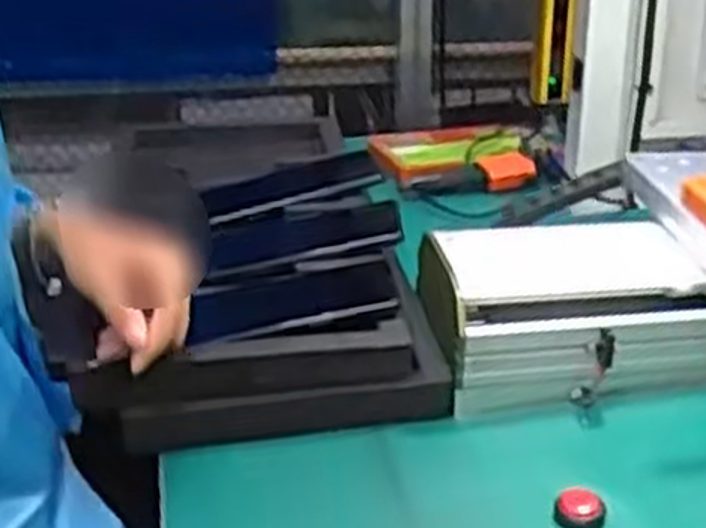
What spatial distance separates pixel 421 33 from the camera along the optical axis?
1.467m

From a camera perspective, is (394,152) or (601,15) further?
(394,152)

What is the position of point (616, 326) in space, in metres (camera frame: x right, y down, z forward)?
(0.185, 0.044, 0.810)

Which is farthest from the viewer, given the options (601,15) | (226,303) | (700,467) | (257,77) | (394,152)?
(257,77)

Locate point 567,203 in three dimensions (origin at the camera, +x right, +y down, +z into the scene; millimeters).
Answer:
(182, -52, 983)

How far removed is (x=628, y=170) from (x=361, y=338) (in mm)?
300

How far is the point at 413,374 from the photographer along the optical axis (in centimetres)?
80.3

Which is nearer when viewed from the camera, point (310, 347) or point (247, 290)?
point (310, 347)

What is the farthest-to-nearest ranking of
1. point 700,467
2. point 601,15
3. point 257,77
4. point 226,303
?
point 257,77 > point 601,15 > point 226,303 > point 700,467

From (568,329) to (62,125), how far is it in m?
0.905

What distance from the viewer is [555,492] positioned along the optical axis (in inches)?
29.00

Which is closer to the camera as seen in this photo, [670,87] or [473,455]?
[473,455]

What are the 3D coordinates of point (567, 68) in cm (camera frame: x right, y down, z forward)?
(19.7, -18.1, 106.1)

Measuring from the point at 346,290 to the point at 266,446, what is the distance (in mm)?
124

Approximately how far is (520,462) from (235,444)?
189 millimetres

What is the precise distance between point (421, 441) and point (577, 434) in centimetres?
10.7

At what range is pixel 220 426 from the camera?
2.595 feet

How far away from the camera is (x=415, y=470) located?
767 millimetres

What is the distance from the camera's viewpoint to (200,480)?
0.780 m

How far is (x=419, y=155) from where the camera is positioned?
1266mm

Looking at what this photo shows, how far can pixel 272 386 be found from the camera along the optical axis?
31.15 inches

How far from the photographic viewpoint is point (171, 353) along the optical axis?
2.512 feet

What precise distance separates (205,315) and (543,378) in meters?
0.245
